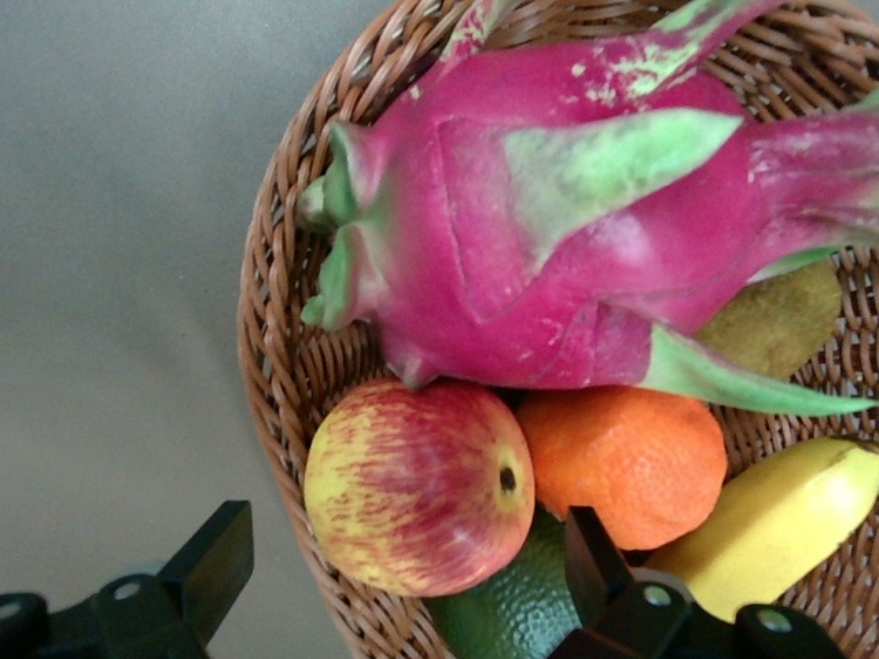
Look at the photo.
Prompt: Turning the photo 90 degrees so its right edge becomes the bottom, would the banana be below or above the gripper?
A. above B. below
Response: B

Prompt: To push the banana away from the apple, should I put my hand on the right or left side of the banana, as seen from the camera?
A. right B. left
Response: B

